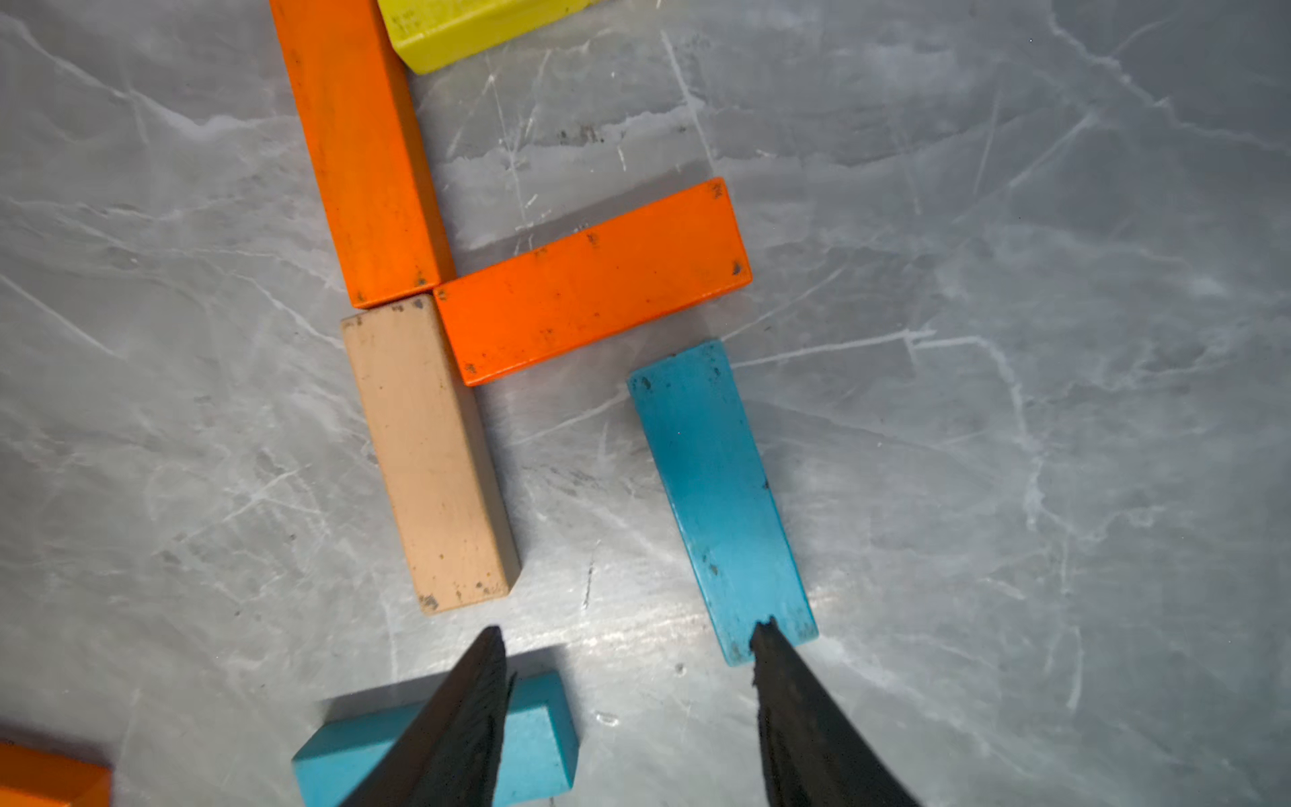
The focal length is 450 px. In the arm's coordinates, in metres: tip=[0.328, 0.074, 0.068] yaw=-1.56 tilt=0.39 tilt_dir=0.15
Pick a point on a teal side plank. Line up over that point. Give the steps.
Teal side plank: at (683, 391)
Where the gripper would land: (645, 542)
Error right in the image ~ 0.012 m
Error up in the image ~ 0.049 m
Image right, in the arm's axes = (cos(yaw), sin(yaw)) = (cos(-1.56), sin(-1.56)) = (0.011, -1.000)
Image up, in the arm's axes = (-sin(yaw), cos(yaw)) = (1.000, 0.011)
Move = error right * image right + error up * image up = 0.012 * (0.011, -1.000) + 0.049 * (1.000, 0.011) = (0.049, -0.011) m
Target = tip + move = (0.328, 0.074) + (0.049, -0.011) = (0.377, 0.063) m
Length of the move = sqrt(0.049**2 + (-0.011)**2) = 0.050 m
Lined up before moving (within 0.02 m)? 0.050 >= 0.02, so no
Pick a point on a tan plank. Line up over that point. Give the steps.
Tan plank: at (419, 401)
Where the gripper would land: (645, 542)
Error right in the image ~ -0.069 m
Error up in the image ~ 0.046 m
Image right, in the arm's axes = (cos(yaw), sin(yaw)) = (cos(-1.56), sin(-1.56)) = (0.011, -1.000)
Image up, in the arm's axes = (-sin(yaw), cos(yaw)) = (1.000, 0.011)
Move = error right * image right + error up * image up = -0.069 * (0.011, -1.000) + 0.046 * (1.000, 0.011) = (0.045, 0.070) m
Target = tip + move = (0.328, 0.074) + (0.045, 0.070) = (0.373, 0.144) m
Length of the move = sqrt(0.045**2 + 0.070**2) = 0.083 m
Lined up before moving (within 0.02 m)? 0.083 >= 0.02, so no
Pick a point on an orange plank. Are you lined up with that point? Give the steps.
Orange plank: at (661, 259)
Where the gripper would land: (645, 542)
Error right in the image ~ 0.005 m
Error up in the image ~ 0.084 m
Image right, in the arm's axes = (cos(yaw), sin(yaw)) = (cos(-1.56), sin(-1.56)) = (0.011, -1.000)
Image up, in the arm's axes = (-sin(yaw), cos(yaw)) = (1.000, 0.011)
Move = error right * image right + error up * image up = 0.005 * (0.011, -1.000) + 0.084 * (1.000, 0.011) = (0.084, -0.004) m
Target = tip + move = (0.328, 0.074) + (0.084, -0.004) = (0.412, 0.070) m
Length of the move = sqrt(0.084**2 + (-0.004)**2) = 0.084 m
Lined up (within 0.02 m)? 0.084 >= 0.02, so no
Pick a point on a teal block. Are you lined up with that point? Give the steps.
Teal block: at (347, 746)
Where the gripper would land: (645, 542)
Error right in the image ~ -0.099 m
Error up in the image ~ -0.063 m
Image right, in the arm's axes = (cos(yaw), sin(yaw)) = (cos(-1.56), sin(-1.56)) = (0.011, -1.000)
Image up, in the arm's axes = (-sin(yaw), cos(yaw)) = (1.000, 0.011)
Move = error right * image right + error up * image up = -0.099 * (0.011, -1.000) + (-0.063) * (1.000, 0.011) = (-0.064, 0.098) m
Target = tip + move = (0.328, 0.074) + (-0.064, 0.098) = (0.264, 0.172) m
Length of the move = sqrt((-0.064)**2 + 0.098**2) = 0.117 m
Lined up (within 0.02 m)? 0.117 >= 0.02, so no
